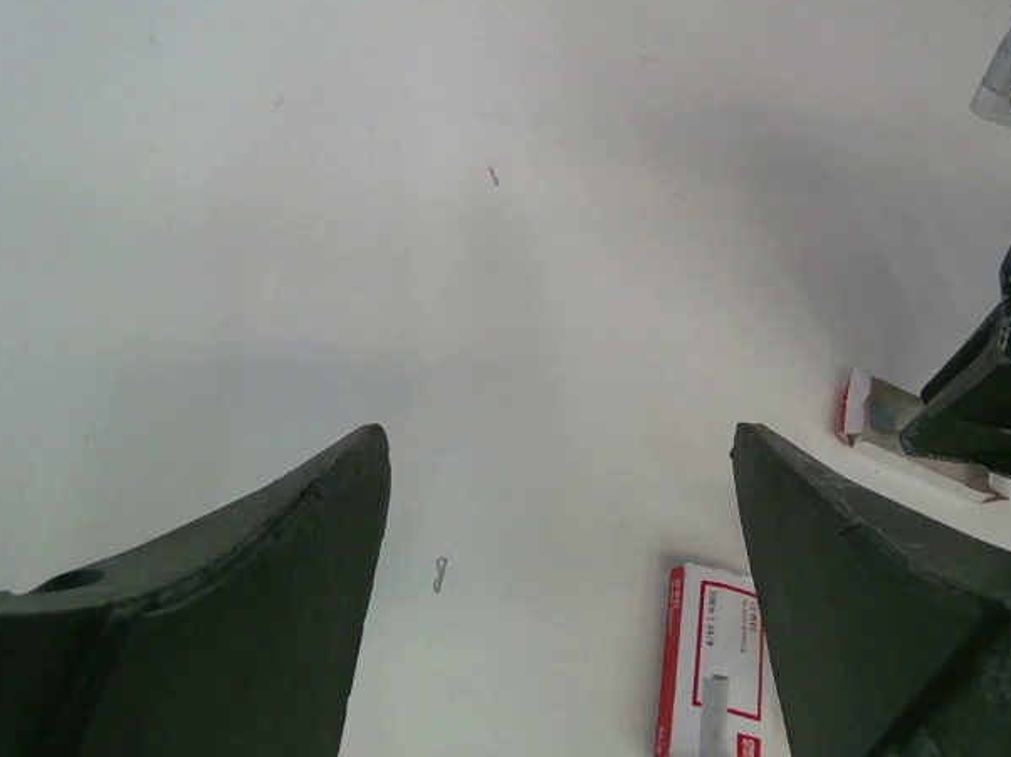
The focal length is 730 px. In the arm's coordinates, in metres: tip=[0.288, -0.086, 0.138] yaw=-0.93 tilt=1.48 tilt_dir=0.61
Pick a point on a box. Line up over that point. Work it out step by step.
Box: at (711, 610)
Where the gripper would land: (480, 609)
Gap right in the picture ≈ 0.080 m
Gap up in the picture ≈ 0.000 m
Picture right, in the arm's axes = (cos(yaw), sin(yaw)) = (cos(-0.93), sin(-0.93)) = (0.598, -0.802)
Picture up, in the arm's axes = (-sin(yaw), cos(yaw)) = (0.802, 0.598)
Move = gap right × picture right + gap up × picture up = 0.080 × (0.598, -0.802) + 0.000 × (0.802, 0.598) = (0.048, -0.064) m
Target = tip + move = (0.288, -0.086) + (0.048, -0.064) = (0.336, -0.150) m
Length of the move = √(0.048² + (-0.064)²) = 0.080 m
Lined up already (within 0.02 m)? 0.080 ≥ 0.02, so no
